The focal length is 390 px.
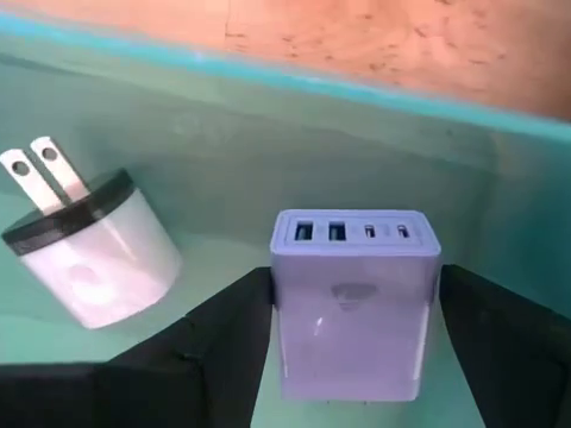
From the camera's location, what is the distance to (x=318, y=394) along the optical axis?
0.11 m

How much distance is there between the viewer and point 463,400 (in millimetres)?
148

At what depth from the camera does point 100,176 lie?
0.422 feet

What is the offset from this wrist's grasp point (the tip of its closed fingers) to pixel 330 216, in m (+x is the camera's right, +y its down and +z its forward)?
(-0.010, -0.017, 0.004)

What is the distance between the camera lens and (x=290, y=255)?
0.316ft

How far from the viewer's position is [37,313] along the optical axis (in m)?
0.16

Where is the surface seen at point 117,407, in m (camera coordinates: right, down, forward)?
(-0.017, 0.019, 0.040)

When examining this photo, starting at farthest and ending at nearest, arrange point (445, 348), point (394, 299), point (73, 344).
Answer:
point (73, 344)
point (445, 348)
point (394, 299)

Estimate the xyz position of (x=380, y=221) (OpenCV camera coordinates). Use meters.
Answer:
(0.027, 0.002, 0.107)

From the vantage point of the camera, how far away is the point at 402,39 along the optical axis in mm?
100

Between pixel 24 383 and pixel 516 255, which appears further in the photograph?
pixel 516 255

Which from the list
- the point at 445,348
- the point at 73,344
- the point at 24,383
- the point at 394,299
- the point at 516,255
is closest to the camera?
the point at 24,383

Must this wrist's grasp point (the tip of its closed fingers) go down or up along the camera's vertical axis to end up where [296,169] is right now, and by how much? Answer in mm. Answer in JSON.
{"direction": "up", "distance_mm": 32}

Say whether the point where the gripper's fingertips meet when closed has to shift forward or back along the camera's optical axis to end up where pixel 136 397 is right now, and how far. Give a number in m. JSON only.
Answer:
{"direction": "back", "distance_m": 0.064}

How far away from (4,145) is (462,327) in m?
0.14

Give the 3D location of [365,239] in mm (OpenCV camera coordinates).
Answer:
(21, 7, 99)

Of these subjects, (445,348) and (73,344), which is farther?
(73,344)

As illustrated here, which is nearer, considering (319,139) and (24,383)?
(24,383)

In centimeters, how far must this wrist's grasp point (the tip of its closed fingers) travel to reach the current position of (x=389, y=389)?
3.3

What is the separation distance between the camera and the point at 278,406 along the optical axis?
0.17 metres

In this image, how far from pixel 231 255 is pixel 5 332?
0.333 ft

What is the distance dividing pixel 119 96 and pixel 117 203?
0.03m

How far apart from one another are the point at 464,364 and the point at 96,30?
129 millimetres

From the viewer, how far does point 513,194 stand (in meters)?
0.11

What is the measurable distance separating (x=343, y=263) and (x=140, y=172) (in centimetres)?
7.2

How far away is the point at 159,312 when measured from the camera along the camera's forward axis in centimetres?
15.0
